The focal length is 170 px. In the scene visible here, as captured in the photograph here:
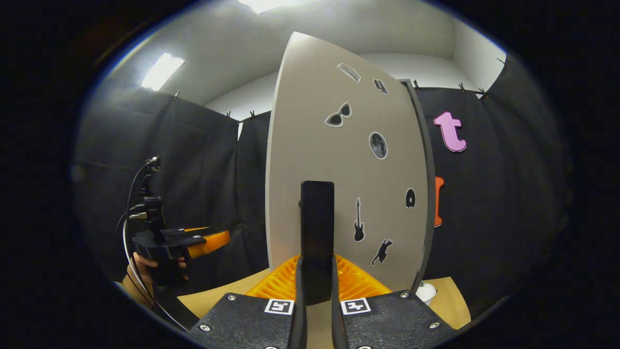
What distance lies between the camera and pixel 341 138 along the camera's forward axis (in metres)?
0.146

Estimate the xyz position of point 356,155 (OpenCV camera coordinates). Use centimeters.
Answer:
(4.4, -2.1, 15.1)

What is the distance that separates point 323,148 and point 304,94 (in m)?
0.061

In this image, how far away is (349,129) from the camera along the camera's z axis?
0.500 feet

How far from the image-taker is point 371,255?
144mm

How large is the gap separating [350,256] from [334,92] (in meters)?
0.185

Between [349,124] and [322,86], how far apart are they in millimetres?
55

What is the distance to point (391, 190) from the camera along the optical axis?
0.552 ft

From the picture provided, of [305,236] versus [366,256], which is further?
[366,256]

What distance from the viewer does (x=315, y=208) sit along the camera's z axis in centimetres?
10.8

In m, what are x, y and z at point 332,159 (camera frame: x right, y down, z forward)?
(0.019, -0.014, 0.139)

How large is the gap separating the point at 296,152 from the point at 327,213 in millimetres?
56

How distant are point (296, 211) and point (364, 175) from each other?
0.077m

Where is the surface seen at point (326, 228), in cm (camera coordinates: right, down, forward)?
(1.1, 4.2, 10.8)

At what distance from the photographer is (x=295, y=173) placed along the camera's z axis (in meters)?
0.122

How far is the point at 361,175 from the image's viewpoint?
0.151 meters

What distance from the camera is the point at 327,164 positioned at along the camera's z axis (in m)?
0.136

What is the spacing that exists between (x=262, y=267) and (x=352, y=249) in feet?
3.020

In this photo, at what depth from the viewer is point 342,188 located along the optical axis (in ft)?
0.456

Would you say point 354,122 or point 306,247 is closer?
point 306,247
